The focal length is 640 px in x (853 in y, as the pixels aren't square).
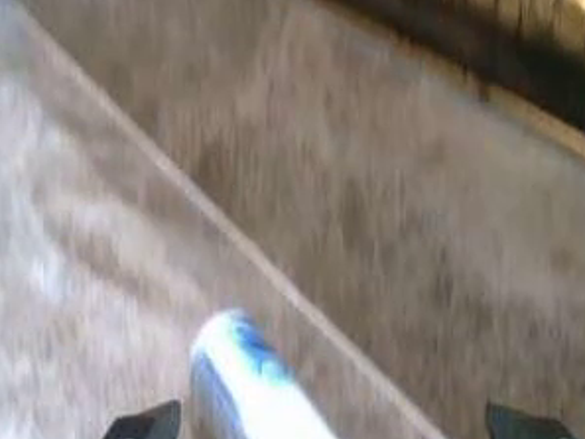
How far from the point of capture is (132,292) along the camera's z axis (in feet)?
1.177

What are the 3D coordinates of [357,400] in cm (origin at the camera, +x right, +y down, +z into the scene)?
(3.3, 7.0, 32.9)

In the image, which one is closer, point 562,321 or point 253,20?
point 562,321

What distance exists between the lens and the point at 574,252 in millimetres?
253

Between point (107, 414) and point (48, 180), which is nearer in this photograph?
point (107, 414)

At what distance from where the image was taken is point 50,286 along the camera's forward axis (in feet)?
1.148

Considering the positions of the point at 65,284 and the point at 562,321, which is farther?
the point at 65,284

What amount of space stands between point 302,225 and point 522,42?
0.158m

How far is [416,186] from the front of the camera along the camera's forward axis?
1.009 feet

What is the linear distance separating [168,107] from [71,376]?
7.79 inches

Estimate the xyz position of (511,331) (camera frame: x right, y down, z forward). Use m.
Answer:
(0.096, 0.037, 0.279)

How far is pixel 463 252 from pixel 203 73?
20.9 cm

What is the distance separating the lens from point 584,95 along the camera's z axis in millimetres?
238

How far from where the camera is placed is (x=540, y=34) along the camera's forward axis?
24.1cm

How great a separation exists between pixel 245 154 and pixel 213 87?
44mm

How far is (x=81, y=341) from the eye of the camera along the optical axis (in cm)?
32.4

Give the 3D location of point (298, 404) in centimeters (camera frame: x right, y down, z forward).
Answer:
(0.2, 5.7, 26.2)

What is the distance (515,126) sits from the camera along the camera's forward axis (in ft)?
0.870

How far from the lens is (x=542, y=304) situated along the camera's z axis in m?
0.266

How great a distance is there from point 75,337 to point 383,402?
0.520 feet

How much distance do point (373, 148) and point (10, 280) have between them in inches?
7.93
